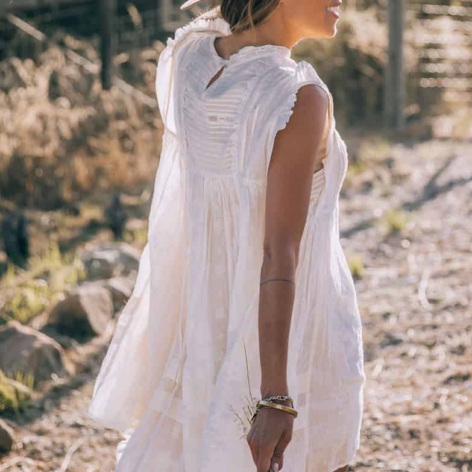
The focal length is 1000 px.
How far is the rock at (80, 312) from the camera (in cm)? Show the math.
Edge pixels: (49, 312), (114, 312)
Actual size ~ 29.3 cm
Size in pixels = 114 - 49 = 65 px
Distance from the camera = focal length * actual size / size in pixels = 1000 * 29.3 / 65 = 450.8 cm
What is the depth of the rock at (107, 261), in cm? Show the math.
Edge pixels: (81, 264), (139, 258)
Actual size ~ 30.6 cm
Size in pixels = sqrt((139 - 81)**2 + (264 - 258)**2) = 58 px
Distance from the camera = focal length * actual size / size in pixels = 1000 * 30.6 / 58 = 527.6 cm
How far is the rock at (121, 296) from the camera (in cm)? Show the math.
Edge pixels: (119, 276), (119, 312)
Actual size ~ 17.5 cm
Size in pixels = 312 - 276 = 36 px
Distance from the camera = focal length * actual size / size in pixels = 1000 * 17.5 / 36 = 486.1 cm
